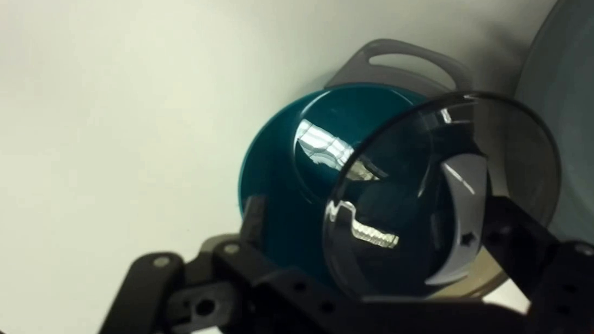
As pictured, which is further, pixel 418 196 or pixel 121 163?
pixel 121 163

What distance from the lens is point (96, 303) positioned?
35.3 centimetres

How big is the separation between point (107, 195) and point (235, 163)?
0.358 ft

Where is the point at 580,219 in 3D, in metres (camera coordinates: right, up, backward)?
(0.166, -0.031, -0.235)

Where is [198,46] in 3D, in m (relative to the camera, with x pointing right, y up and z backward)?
(-0.063, 0.077, -0.254)

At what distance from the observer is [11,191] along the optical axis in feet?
1.058

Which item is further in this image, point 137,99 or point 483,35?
point 137,99

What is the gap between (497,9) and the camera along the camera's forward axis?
217mm

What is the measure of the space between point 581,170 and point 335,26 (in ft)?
0.538

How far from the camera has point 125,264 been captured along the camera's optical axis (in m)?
0.331

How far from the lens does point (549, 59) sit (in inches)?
8.10

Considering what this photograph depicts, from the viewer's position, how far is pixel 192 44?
0.832 ft

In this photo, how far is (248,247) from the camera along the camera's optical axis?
11.8 centimetres

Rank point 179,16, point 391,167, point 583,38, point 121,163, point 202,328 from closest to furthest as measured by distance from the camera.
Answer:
point 202,328 → point 391,167 → point 583,38 → point 179,16 → point 121,163

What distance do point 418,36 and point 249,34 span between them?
0.101 meters

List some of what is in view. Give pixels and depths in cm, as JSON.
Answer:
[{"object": "black lid", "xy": [404, 194], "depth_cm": 17.3}]

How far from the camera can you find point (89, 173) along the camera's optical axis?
0.303m

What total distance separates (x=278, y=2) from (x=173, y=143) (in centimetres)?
12.1
